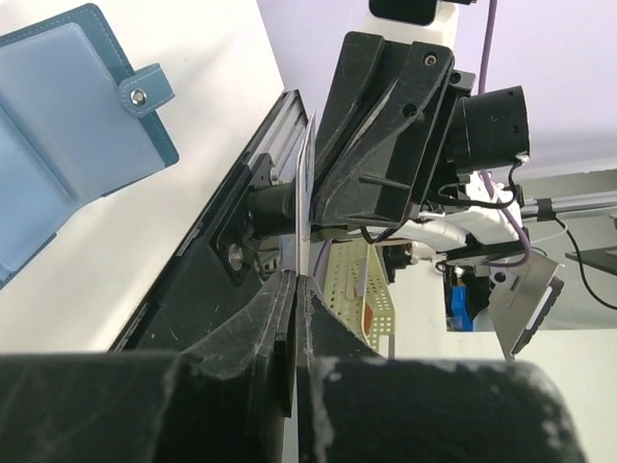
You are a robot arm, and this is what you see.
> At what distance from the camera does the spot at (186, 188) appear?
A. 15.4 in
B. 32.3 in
A.
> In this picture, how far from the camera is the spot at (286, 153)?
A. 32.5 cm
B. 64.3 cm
B.
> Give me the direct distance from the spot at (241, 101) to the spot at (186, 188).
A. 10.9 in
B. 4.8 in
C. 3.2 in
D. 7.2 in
D.
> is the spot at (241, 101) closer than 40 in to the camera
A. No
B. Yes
B.
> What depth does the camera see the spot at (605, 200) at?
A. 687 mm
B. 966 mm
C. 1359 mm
A.
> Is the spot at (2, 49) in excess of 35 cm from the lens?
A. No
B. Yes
A.
